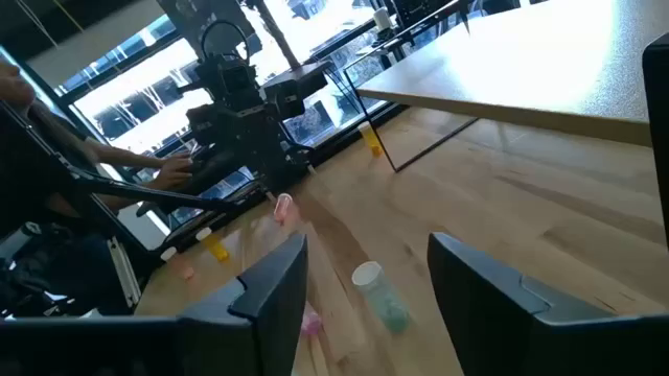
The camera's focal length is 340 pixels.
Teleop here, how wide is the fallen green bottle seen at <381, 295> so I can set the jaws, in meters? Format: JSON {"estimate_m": 0.026}
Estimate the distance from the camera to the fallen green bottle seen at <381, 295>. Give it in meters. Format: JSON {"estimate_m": 0.285}
